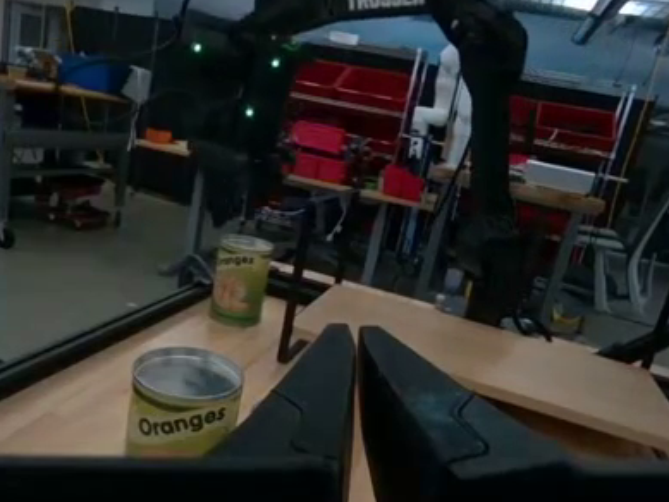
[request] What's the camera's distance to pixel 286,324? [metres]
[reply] 0.605 metres
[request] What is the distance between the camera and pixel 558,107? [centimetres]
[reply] 441.8 centimetres
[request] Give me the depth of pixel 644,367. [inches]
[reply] 28.0 inches
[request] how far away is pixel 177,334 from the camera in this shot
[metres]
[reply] 0.630 metres
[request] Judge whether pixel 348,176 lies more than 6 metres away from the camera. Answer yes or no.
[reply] No
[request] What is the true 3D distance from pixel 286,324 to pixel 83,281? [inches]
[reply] 116.3 inches
